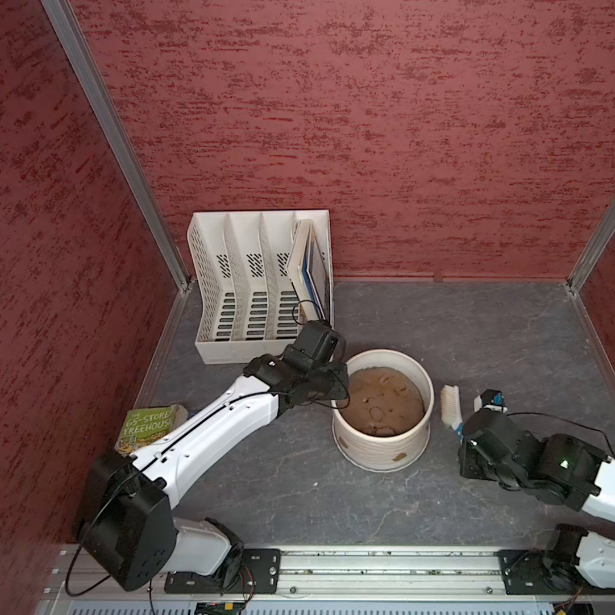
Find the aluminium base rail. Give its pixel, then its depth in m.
(307, 574), 0.766 m
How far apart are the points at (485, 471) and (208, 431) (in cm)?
42.6
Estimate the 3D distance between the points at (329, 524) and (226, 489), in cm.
22.9
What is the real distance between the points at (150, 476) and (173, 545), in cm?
9.7
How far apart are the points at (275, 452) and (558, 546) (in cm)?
56.8
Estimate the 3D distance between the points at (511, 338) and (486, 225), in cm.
31.2
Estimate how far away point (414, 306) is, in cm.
117.6
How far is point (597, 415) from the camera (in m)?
0.968
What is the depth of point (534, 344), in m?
1.100
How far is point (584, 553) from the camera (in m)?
0.635
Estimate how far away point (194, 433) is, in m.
0.478
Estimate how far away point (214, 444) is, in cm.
48.4
